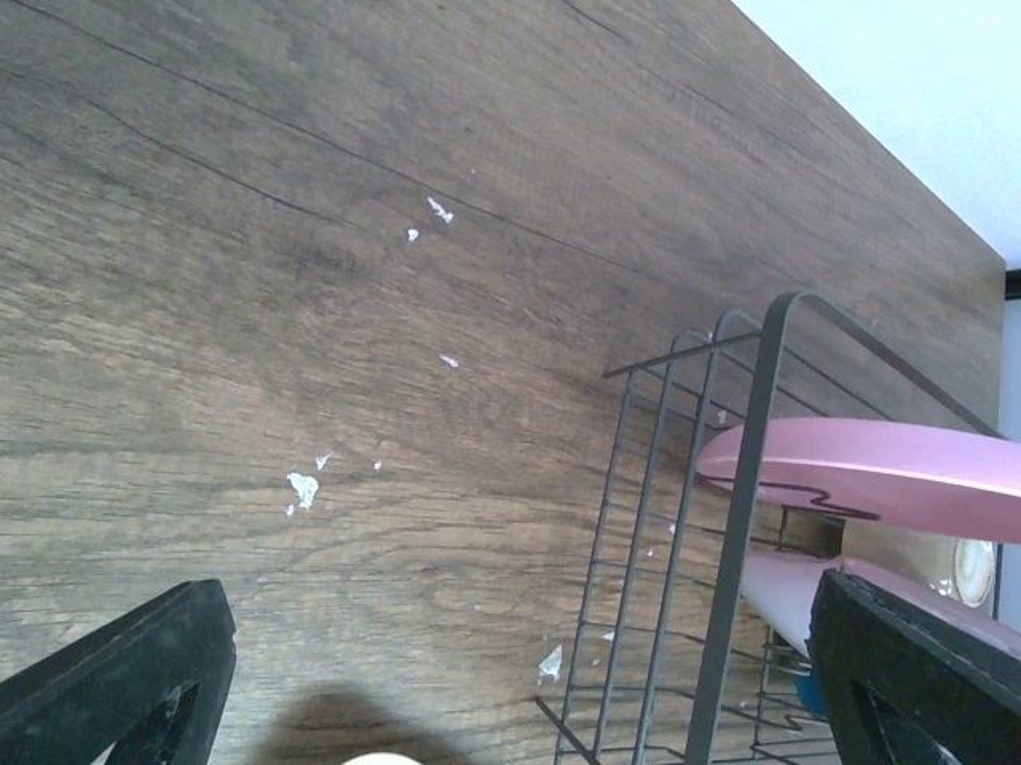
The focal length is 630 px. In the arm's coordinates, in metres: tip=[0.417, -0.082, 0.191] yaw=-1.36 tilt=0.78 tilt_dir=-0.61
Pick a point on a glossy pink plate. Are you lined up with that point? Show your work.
Glossy pink plate: at (910, 477)
Spot straight below the gripper: (248, 505)
Gap right in the picture ≈ 0.210 m
Gap up in the picture ≈ 0.007 m
Picture right, in the arm's axes = (cos(yaw), sin(yaw)) = (cos(-1.36), sin(-1.36)) = (0.209, -0.978)
Picture up, in the arm's axes = (-sin(yaw), cos(yaw)) = (0.978, 0.209)
Move = gap right · picture right + gap up · picture up = 0.210 · (0.209, -0.978) + 0.007 · (0.978, 0.209) = (0.051, -0.204) m
Goal = tip + move = (0.417, -0.082) + (0.051, -0.204) = (0.468, -0.286) m
Distance to move = √(0.051² + (-0.204)²) = 0.210 m
Lined up (within 0.02 m)? 0.210 ≥ 0.02, so no
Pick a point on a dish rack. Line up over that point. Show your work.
Dish rack: at (646, 609)
Spot straight below the gripper: (248, 505)
Gap right in the picture ≈ 0.223 m
Gap up in the picture ≈ -0.079 m
Picture right, in the arm's axes = (cos(yaw), sin(yaw)) = (cos(-1.36), sin(-1.36)) = (0.209, -0.978)
Picture up, in the arm's axes = (-sin(yaw), cos(yaw)) = (0.978, 0.209)
Move = gap right · picture right + gap up · picture up = 0.223 · (0.209, -0.978) + (-0.079) · (0.978, 0.209) = (-0.031, -0.235) m
Goal = tip + move = (0.417, -0.082) + (-0.031, -0.235) = (0.386, -0.317) m
Distance to move = √((-0.031)² + (-0.235)²) = 0.237 m
Lined up to begin with (within 0.02 m)? 0.237 ≥ 0.02, so no
